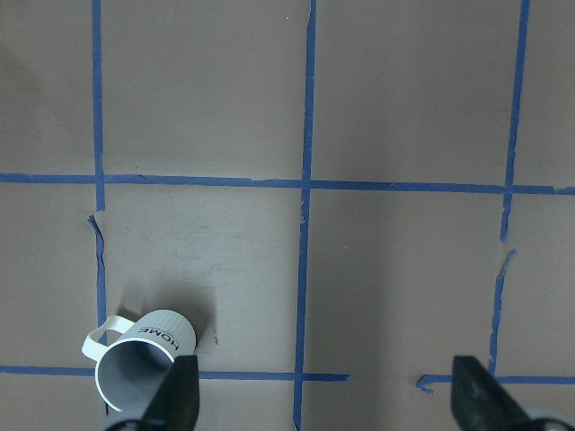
Can you tell me whether the spot at (x=481, y=414) or the spot at (x=101, y=225) is closer to the camera? -> The spot at (x=481, y=414)
how far is it the spot at (x=342, y=27) to the spot at (x=44, y=319) -> 49.5 cm
How far is the spot at (x=521, y=160) from me, looking through this camera? -> 49.0 cm
So how far away from us is the spot at (x=154, y=209) in this picture? -> 49.1 cm
Find the distance between the spot at (x=342, y=27) and the camera. -> 46.8 cm
Compute the depth of the spot at (x=264, y=104) in camera coordinates. -> 47.8 cm
From where this photo was taken, how far away is the spot at (x=44, y=319)? -> 50.5 cm
